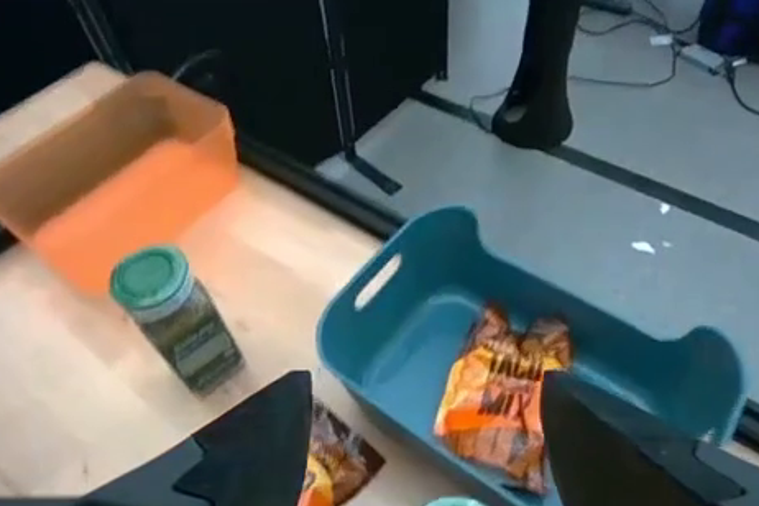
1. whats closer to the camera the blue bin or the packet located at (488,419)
The packet
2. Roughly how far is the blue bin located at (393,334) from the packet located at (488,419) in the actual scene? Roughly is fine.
4 inches
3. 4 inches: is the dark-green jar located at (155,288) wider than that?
No
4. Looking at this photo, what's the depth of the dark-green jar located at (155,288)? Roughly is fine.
11 inches
